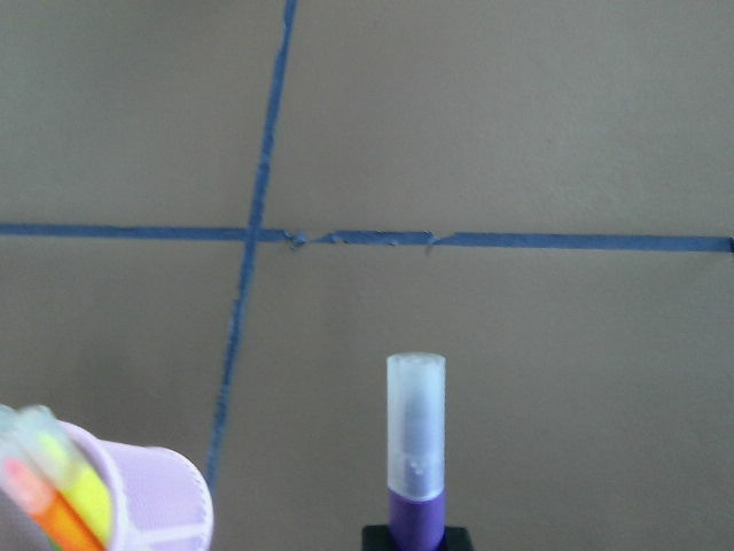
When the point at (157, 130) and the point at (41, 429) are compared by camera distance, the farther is the point at (157, 130).
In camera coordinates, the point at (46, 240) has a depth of 40 centimeters.
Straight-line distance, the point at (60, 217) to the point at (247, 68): 19 centimeters.
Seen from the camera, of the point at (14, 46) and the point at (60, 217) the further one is the point at (14, 46).
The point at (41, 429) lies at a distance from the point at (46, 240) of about 22 centimeters.
